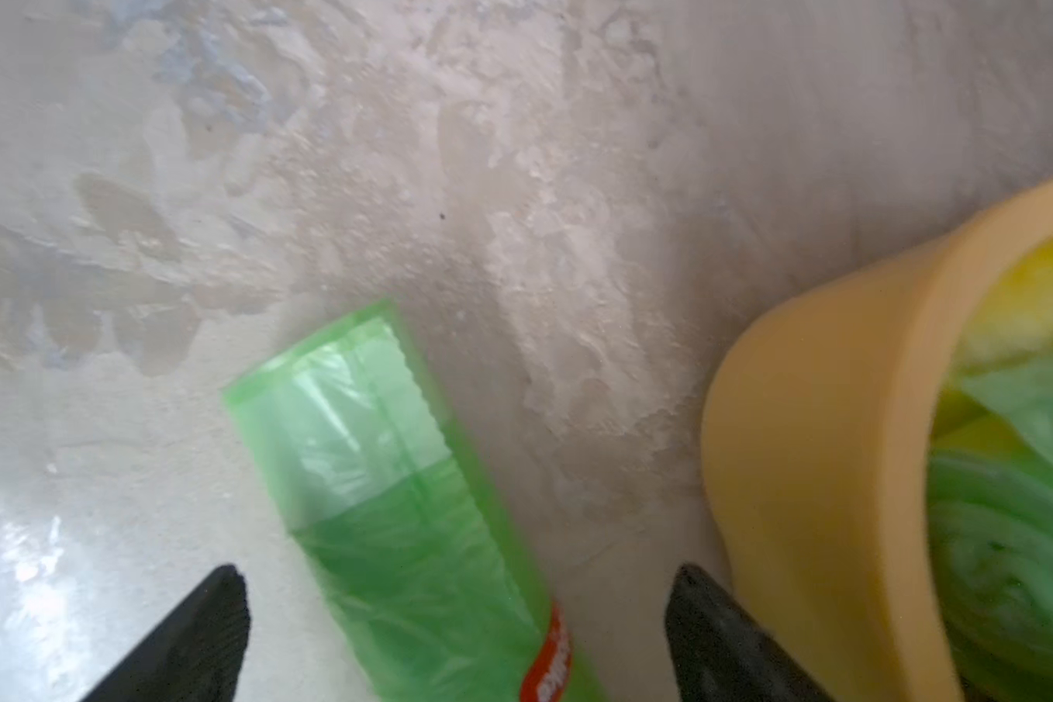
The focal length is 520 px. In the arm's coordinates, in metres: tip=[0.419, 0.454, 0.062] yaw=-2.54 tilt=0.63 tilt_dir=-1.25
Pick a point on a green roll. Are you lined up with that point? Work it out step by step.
Green roll: at (405, 536)
Going straight down, the gripper lands at: (447, 587)
Gap right in the image: about -0.009 m
Gap up in the image: about 0.010 m
Image right, in the arm's axes = (cos(yaw), sin(yaw)) = (cos(-2.54), sin(-2.54)) = (-0.824, -0.566)
Image up, in the arm's axes = (-sin(yaw), cos(yaw)) = (0.566, -0.824)
Move = gap right * image right + gap up * image up = -0.009 * (-0.824, -0.566) + 0.010 * (0.566, -0.824) = (0.013, -0.003) m
New position = tip + move = (0.419, 0.454) + (0.013, -0.003) = (0.432, 0.451) m
Distance to move = sqrt(0.013^2 + (-0.003)^2) = 0.013 m
Lined up (within 0.02 m)? 0.013 < 0.02, so yes
